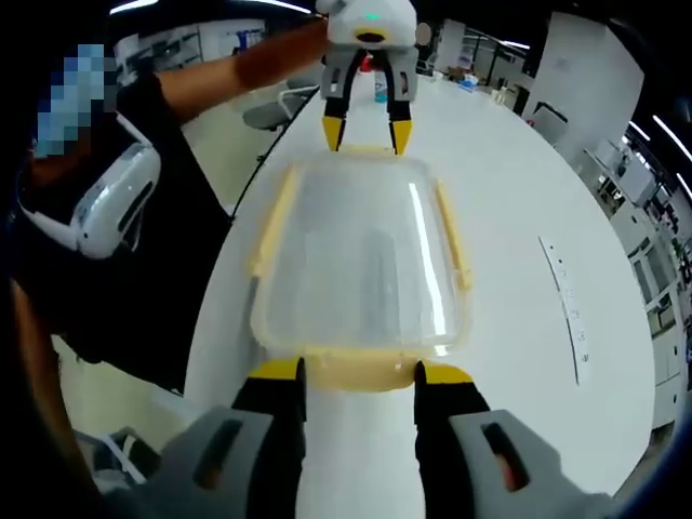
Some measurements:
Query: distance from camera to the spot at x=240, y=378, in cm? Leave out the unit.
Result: 20.4
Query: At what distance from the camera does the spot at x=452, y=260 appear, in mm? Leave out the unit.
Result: 167
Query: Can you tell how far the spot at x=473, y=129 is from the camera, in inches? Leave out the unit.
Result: 24.1
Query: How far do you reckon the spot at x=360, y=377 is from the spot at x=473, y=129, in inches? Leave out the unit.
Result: 32.5
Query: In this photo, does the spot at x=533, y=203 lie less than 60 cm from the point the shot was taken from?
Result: yep
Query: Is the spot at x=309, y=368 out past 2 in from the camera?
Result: yep
